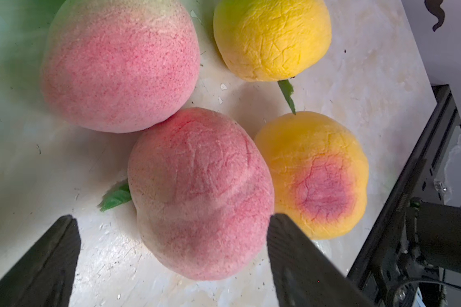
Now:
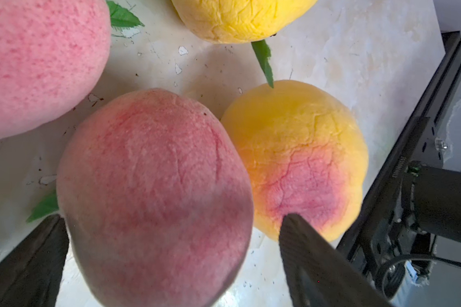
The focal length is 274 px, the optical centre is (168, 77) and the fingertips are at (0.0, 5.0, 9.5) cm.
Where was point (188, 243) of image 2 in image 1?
[232, 207]
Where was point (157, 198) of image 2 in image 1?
[211, 175]
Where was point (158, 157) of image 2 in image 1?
[209, 148]
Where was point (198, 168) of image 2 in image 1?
[236, 157]
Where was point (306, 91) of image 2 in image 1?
[320, 118]
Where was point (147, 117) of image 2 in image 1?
[197, 123]
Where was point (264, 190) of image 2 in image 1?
[294, 188]
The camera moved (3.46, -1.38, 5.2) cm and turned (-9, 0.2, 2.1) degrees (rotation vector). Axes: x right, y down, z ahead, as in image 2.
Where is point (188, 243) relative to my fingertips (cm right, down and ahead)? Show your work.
Match in image 1: (232, 207)
Lens distortion: small
Corrected for the turn = (232, 207) rotated by (9, -0.2, -2.1) degrees = (231, 155)
Parallax in y = 155 - 243 = -88 px
Pixels from centre = 155 - 77 = 78 px
Depth = (focal length * move down - pixels from centre * move ahead) / parallax = (274 * (-1.38) - 78 * 5.2) / (-88) = (-378.12 - 405.6) / (-88) = -783.72 / (-88) = 8.9 cm
Right of the camera ~ 0.6 cm
Down from the camera ~ 5.1 cm
Offset = (right, down, depth) - fingertips = (0.6, 5.1, 8.9) - (0.0, 5.0, 9.5) = (0.6, 0.1, -0.6) cm
Between the fingers? yes
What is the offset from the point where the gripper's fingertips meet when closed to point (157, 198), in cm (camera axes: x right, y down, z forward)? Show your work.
Match in image 1: (211, 175)
Lens distortion: small
Corrected for the turn = (211, 175) rotated by (9, -0.2, -2.1) degrees = (211, 127)
Parallax in y = 127 - 198 = -71 px
Pixels from centre = 127 - 77 = 50 px
Depth = (focal length * move down - pixels from centre * move ahead) / parallax = (274 * (-1.38) - 50 * 5.2) / (-71) = (-378.12 - 260) / (-71) = -638.12 / (-71) = 9.0 cm
Right of the camera ~ -0.4 cm
Down from the camera ~ 3.7 cm
Offset = (right, down, depth) - fingertips = (-0.4, 3.7, 9.0) - (0.0, 5.0, 9.5) = (-0.4, -1.3, -0.5) cm
Between the fingers? maybe
